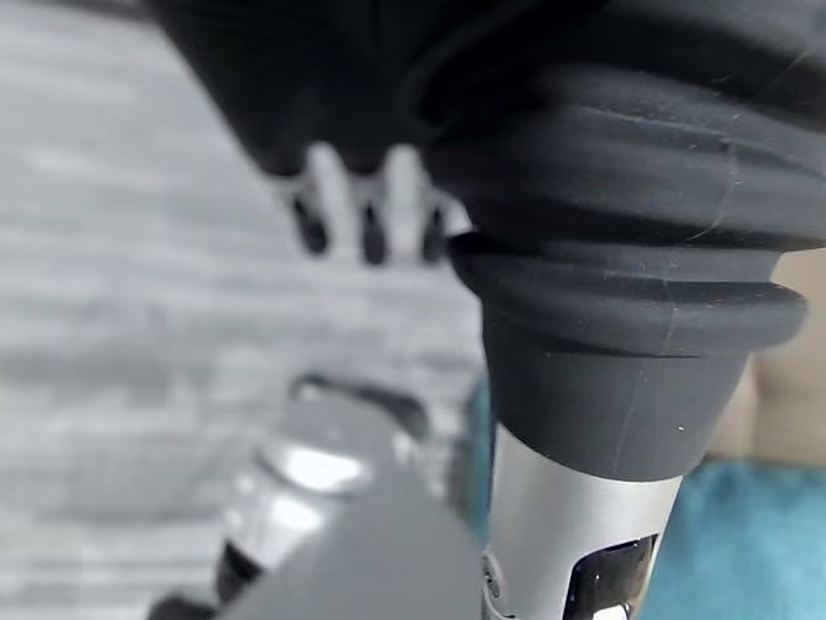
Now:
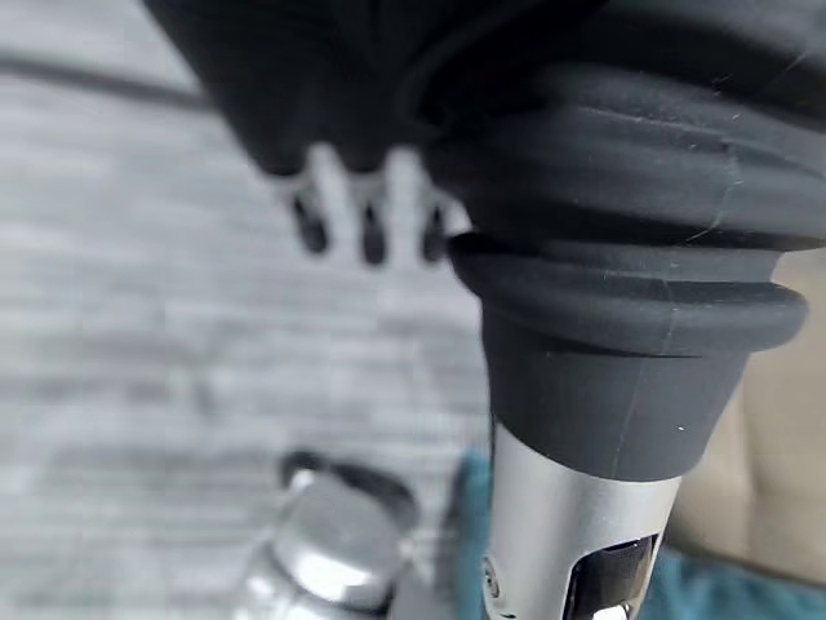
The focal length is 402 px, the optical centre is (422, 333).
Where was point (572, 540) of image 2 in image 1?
moved
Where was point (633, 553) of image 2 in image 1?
on the gripper
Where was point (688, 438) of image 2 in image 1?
on the gripper
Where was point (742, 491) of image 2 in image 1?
[748, 395]
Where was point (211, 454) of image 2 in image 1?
[230, 369]
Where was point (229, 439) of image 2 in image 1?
[247, 356]
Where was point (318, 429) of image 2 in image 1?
[334, 350]
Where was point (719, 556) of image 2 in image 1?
[724, 454]
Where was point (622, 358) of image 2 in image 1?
on the gripper
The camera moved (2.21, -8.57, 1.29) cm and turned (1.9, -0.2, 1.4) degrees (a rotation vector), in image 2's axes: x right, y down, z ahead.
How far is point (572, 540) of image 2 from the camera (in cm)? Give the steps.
Same point in image 1: it moved, so can't triangulate
Estimated depth: about 10.2 cm
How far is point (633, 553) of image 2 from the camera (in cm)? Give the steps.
Same point in image 1: it moves with the camera, so can't triangulate
Estimated depth: about 10.1 cm
